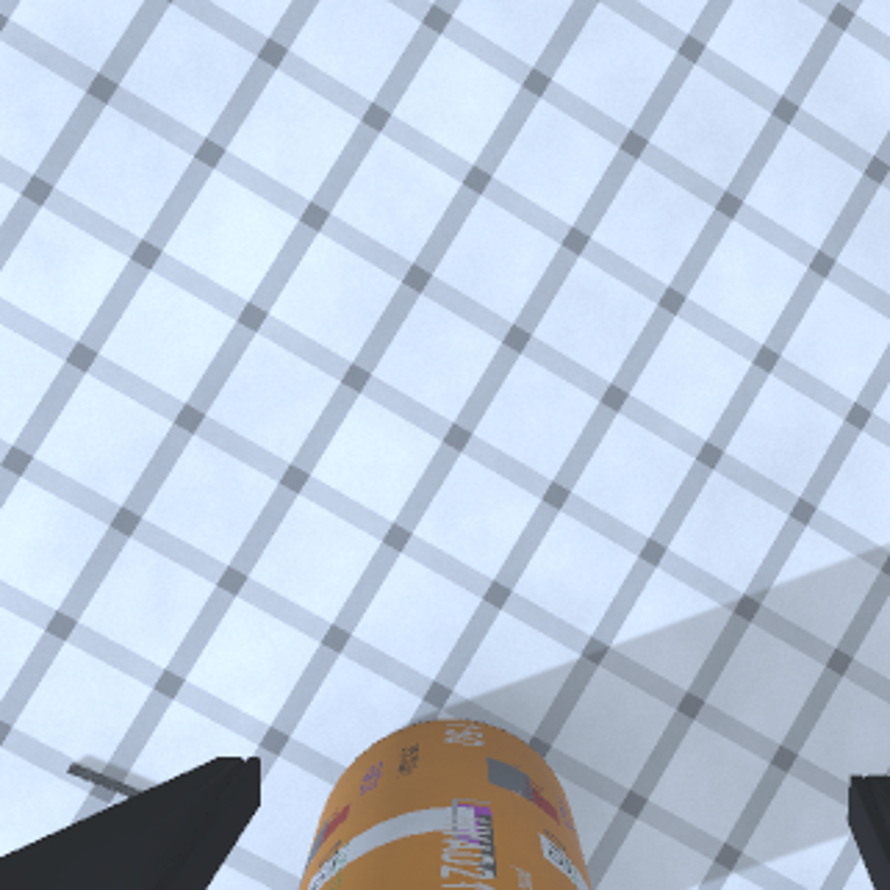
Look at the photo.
(1) side-to-side offset of the bolt from fingertips
Use a full sentence.
Solution: The horizontal offset in the image from the tool tip to the bolt is 0.122 meters to the left.
(2) What is the projected distance from the fingertips to the bolt along the approach direction? Use a full sentence.
Solution: The gripper's remaining advance to be level with the bolt is 0.164 meters.
